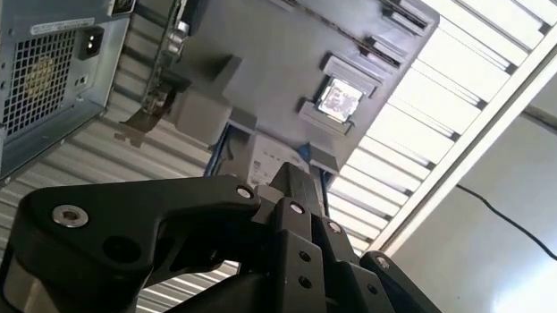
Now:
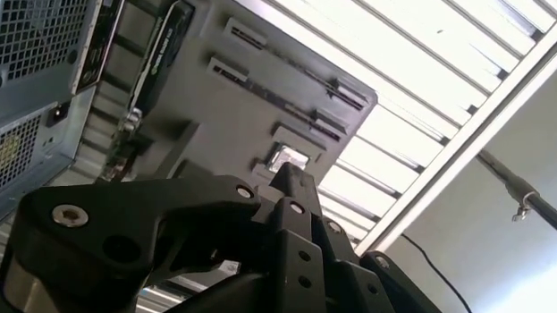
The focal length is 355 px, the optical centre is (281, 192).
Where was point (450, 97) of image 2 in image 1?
[520, 16]
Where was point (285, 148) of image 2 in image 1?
[337, 82]
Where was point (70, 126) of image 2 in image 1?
[101, 68]
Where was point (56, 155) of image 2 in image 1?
[87, 101]
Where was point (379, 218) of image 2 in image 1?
[434, 165]
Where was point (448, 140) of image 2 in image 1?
[515, 68]
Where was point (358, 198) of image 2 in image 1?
[412, 141]
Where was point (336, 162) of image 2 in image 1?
[389, 100]
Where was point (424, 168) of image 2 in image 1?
[486, 103]
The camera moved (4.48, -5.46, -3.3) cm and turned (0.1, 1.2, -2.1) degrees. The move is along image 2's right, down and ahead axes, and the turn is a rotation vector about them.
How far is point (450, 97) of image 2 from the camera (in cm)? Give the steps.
Match in image 1: (520, 16)
Lens distortion: small
Corrected for the turn = (520, 16) rotated by (-0.1, -1.2, 2.1) degrees = (515, 28)
Disparity in y = 28 − 97 = -69 px
Pixels from centre = 28 − 192 = -164 px
Depth = (focal length × move down − pixels from centre × move ahead) / disparity = (355 × (-5.46) − (-164) × (-3.3)) / (-69) = (-1938.3 − 541.2) / (-69) = -2479.5 / (-69) = 35.9 cm
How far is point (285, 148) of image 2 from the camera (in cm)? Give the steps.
Match in image 1: (337, 82)
Lens distortion: small
Corrected for the turn = (337, 82) rotated by (-0.1, -1.2, 2.1) degrees = (333, 85)
Disparity in y = 85 − 148 = -63 px
Pixels from centre = 85 − 192 = -107 px
Depth = (focal length × move down − pixels from centre × move ahead) / disparity = (355 × (-5.46) − (-107) × (-3.3)) / (-63) = (-1938.3 − 353.1) / (-63) = -2291.4 / (-63) = 36.4 cm
